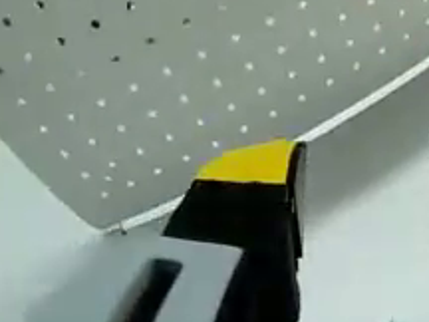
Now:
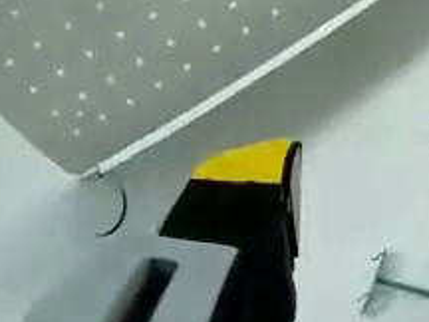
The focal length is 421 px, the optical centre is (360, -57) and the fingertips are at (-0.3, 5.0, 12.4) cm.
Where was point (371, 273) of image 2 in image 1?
out of view
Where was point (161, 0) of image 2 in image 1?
[193, 85]
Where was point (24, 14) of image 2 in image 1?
[60, 89]
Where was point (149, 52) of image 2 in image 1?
[180, 130]
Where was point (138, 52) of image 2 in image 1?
[168, 129]
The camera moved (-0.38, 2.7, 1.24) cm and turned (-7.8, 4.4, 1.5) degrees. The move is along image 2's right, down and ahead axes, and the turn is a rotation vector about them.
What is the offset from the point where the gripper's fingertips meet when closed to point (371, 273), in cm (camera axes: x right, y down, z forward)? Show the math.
Same point in image 1: out of view, so can't triangulate
Depth by eye ≈ 18.1 cm
Right of the camera ≈ 0.6 cm
Down from the camera ≈ 18.4 cm
Offset = (right, down, depth) - fingertips = (0.6, 18.4, 18.1) - (-0.3, 5.0, 12.4) = (0.9, 13.4, 5.7) cm
If I closed now, would that point be between the fingertips? no
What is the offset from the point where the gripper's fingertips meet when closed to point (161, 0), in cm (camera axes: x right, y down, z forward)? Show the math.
Same point in image 1: (193, 85)
Lens distortion: too large to triangulate
Depth by eye ≈ 24.4 cm
Right of the camera ≈ -12.6 cm
Down from the camera ≈ 3.6 cm
Offset = (right, down, depth) - fingertips = (-12.6, 3.6, 24.4) - (-0.3, 5.0, 12.4) = (-12.3, -1.4, 12.0) cm
If I closed now, would that point be between the fingertips? no
